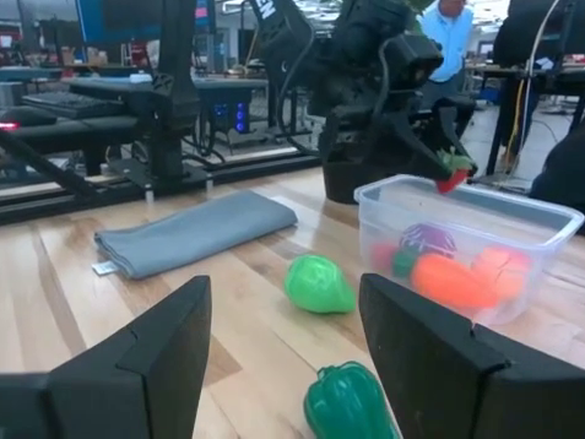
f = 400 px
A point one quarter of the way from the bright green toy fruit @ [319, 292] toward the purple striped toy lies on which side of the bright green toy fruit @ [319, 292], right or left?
right

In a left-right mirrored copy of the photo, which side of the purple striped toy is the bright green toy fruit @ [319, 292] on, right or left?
right

